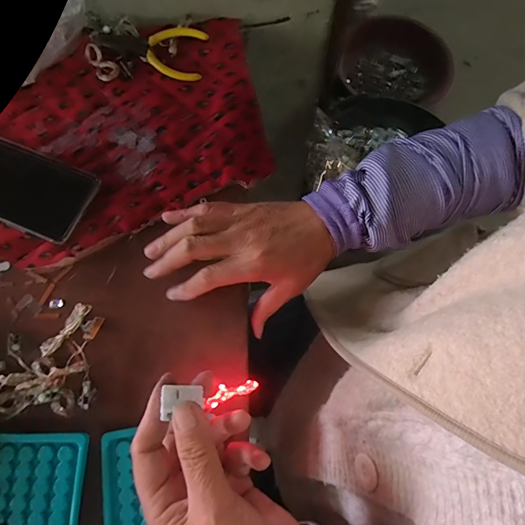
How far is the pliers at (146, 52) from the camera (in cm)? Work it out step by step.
Edges: (91, 37), (201, 77)
True size across the view ~ 12.8 cm
Size in pixels = sqrt((201 - 91)**2 + (77 - 37)**2) = 117 px
Focal length ~ 370 px
Distance from the camera = focal length * true size / size in pixels = 370 * 12.8 / 117 = 40.5 cm
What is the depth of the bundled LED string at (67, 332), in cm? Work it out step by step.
Edges: (87, 305), (41, 357)
True size across the view ~ 6.2 cm
Size in pixels = sqrt((87 - 41)**2 + (357 - 305)**2) = 69 px
Distance from the camera = focal length * true size / size in pixels = 370 * 6.2 / 69 = 33.2 cm
